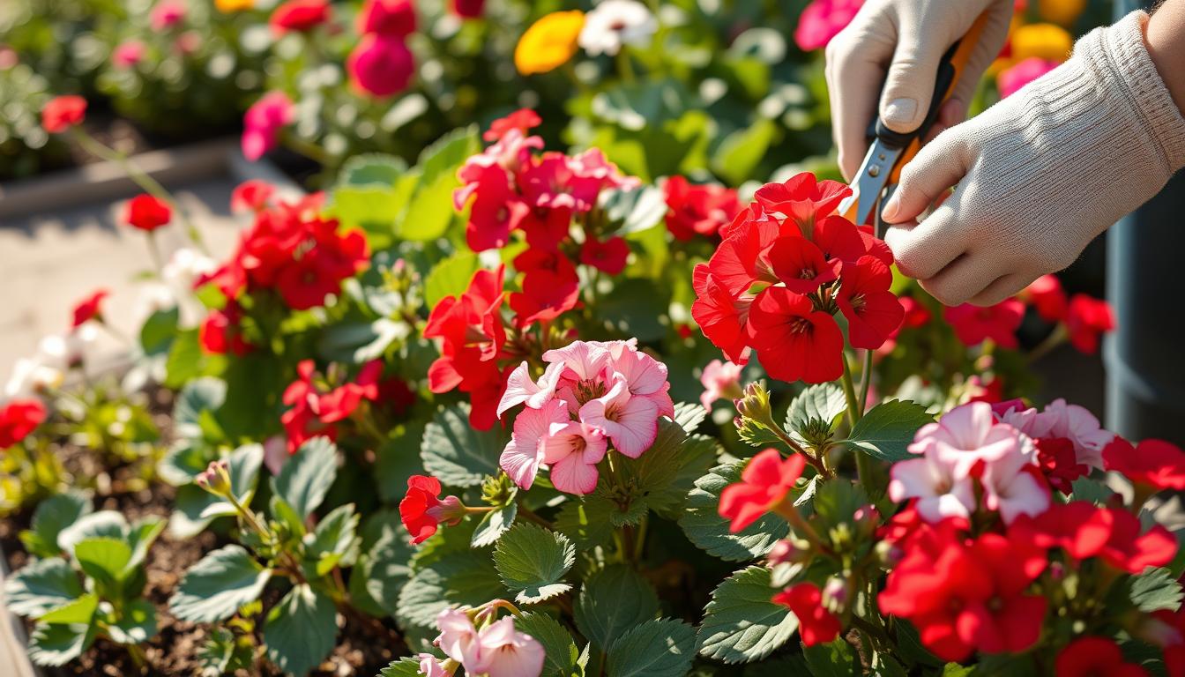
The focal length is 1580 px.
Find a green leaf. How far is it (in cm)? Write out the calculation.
Location: (719, 526)
Endpoints: (691, 490), (764, 554)
Size in pixels = √((764 - 691)² + (554 - 490)²) = 97 px
Actual size ≈ 5.2 cm
Distance = focal length · actual size / size in pixels = 1580 · 5.2 / 97 = 84.7 cm
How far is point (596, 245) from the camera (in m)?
1.034
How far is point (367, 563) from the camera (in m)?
1.032
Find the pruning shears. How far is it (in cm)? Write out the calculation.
Location: (908, 143)
Endpoints: (851, 219), (986, 12)
Size in pixels = √((986 - 851)² + (219 - 12)²) = 247 px
Actual size ≈ 14.6 cm
Distance = focal length · actual size / size in pixels = 1580 · 14.6 / 247 = 93.4 cm
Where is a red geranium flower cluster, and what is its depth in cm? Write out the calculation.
Location: (795, 285)
Endpoints: (712, 342), (868, 233)
Size in pixels = √((868 - 712)² + (342 - 233)²) = 190 px
Actual size ≈ 9.6 cm
Distance = focal length · actual size / size in pixels = 1580 · 9.6 / 190 = 79.8 cm
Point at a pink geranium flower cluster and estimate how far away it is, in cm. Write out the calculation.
Location: (583, 412)
Endpoints: (502, 461), (664, 364)
Size in pixels = √((664 - 502)² + (461 - 364)²) = 189 px
Actual size ≈ 9.8 cm
Distance = focal length · actual size / size in pixels = 1580 · 9.8 / 189 = 81.9 cm
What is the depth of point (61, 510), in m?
1.166
